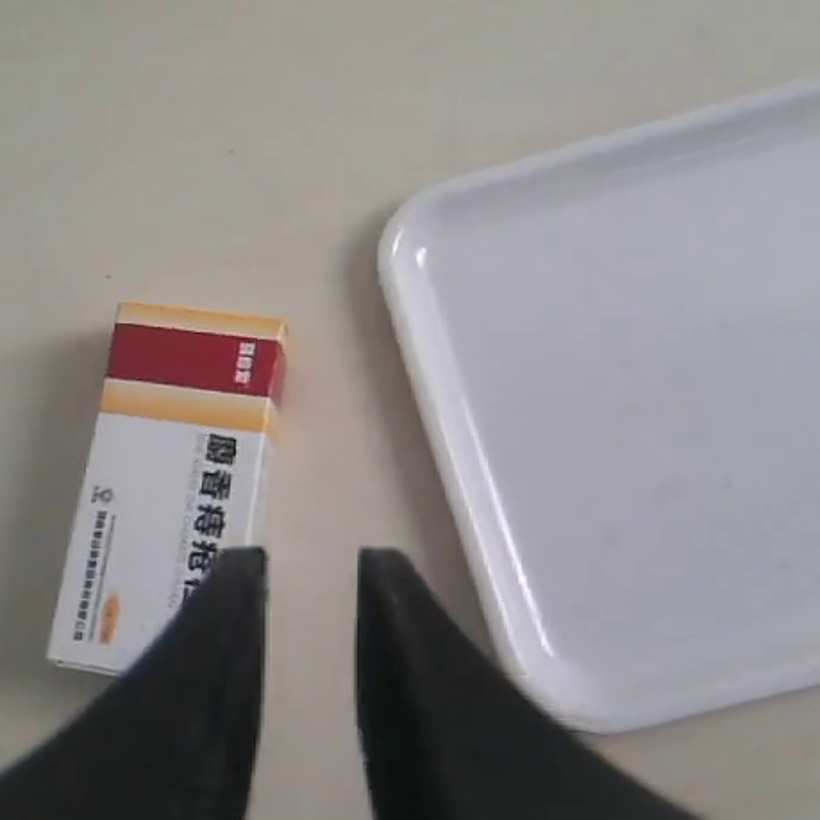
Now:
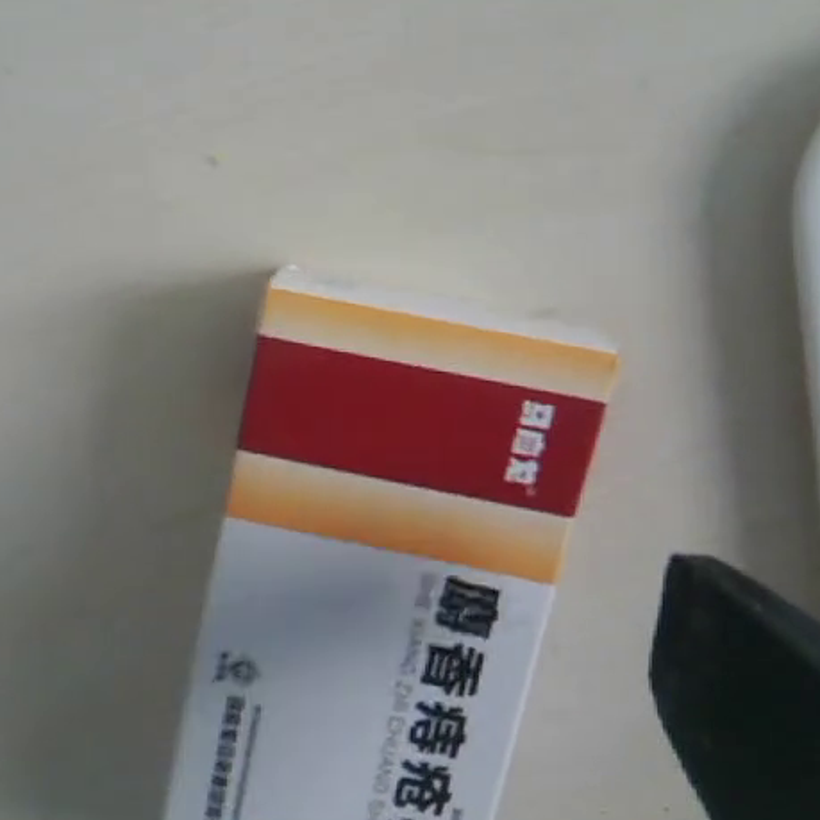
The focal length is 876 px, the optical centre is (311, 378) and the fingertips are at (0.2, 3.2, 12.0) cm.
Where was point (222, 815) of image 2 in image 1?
[93, 585]
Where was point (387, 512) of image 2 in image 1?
[178, 403]
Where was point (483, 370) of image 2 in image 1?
[220, 330]
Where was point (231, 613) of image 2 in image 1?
[101, 463]
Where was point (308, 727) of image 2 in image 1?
[140, 525]
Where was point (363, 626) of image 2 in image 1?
[168, 464]
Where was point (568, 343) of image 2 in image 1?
[258, 316]
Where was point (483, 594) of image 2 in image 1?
[228, 441]
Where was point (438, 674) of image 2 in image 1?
[208, 488]
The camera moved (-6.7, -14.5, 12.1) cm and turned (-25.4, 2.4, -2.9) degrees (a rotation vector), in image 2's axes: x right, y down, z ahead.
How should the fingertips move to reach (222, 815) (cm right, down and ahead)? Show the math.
In image 1: (93, 585)
Lens distortion: small
Without the rotation = (93, 585) rotated by (25.4, -2.4, 2.9) degrees = (53, 178)
Shift in y = 178 − 815 = -637 px
Pixels from centre = 178 − 378 = -200 px
Depth = (focal length × move down − pixels from centre × move ahead) ÷ shift = (876 × (-14.5) − (-200) × 12.1) ÷ (-637) = (-12702 − (-2420)) ÷ (-637) = -10282 ÷ (-637) = 16.1 cm
Right of the camera = (x − centre x) × depth ÷ focal length = (222 − 311) × 16.1 ÷ 876 = -1.6 cm
Down from the camera = (y − centre y) × depth ÷ focal length = (815 − 378) × 16.1 ÷ 876 = 8.0 cm
Offset = (right, down, depth) − fingertips = (-1.6, 8.0, 16.1) − (0.2, 3.2, 12.0) = (-1.8, 4.8, 4.1) cm
Between the fingers? no
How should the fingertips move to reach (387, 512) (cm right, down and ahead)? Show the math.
In image 1: (178, 403)
Lens distortion: small
Without the rotation = (178, 403) rotated by (25.4, -2.4, 2.9) degrees = (135, -18)
Shift in y = -18 − 512 = -530 px
Pixels from centre = -18 − 378 = -396 px
Depth = (focal length × move down − pixels from centre × move ahead) ÷ shift = (876 × (-14.5) − (-396) × 12.1) ÷ (-530) = (-12702 − (-4791.6)) ÷ (-530) = -7910.4 ÷ (-530) = 14.9 cm
Right of the camera = (x − centre x) × depth ÷ focal length = (387 − 311) × 14.9 ÷ 876 = 1.3 cm
Down from the camera = (y − centre y) × depth ÷ focal length = (512 − 378) × 14.9 ÷ 876 = 2.3 cm
Offset = (right, down, depth) − fingertips = (1.3, 2.3, 14.9) − (0.2, 3.2, 12.0) = (1.1, -0.9, 2.9) cm
Between the fingers? no
